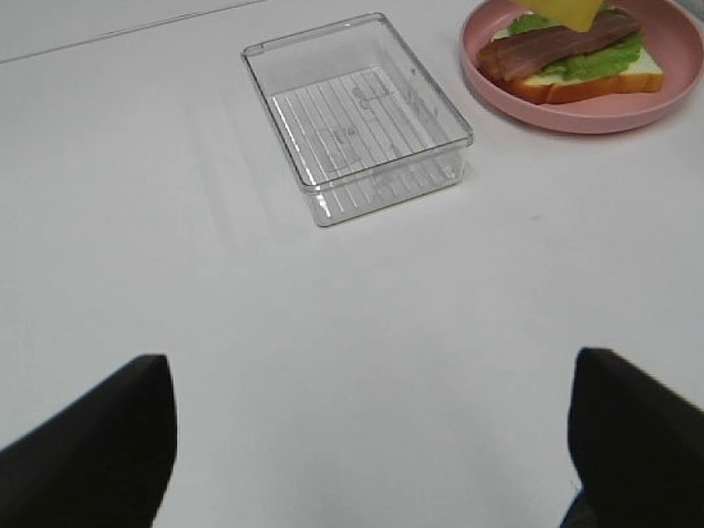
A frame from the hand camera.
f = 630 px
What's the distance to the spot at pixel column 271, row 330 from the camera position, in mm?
424 mm
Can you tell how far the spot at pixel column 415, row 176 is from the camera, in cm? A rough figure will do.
47 cm
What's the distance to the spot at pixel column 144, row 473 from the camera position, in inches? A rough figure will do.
4 in
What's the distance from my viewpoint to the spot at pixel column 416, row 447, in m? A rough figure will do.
0.37 m
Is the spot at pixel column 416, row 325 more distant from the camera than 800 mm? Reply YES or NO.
NO
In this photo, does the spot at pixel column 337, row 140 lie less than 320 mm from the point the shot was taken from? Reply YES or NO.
NO
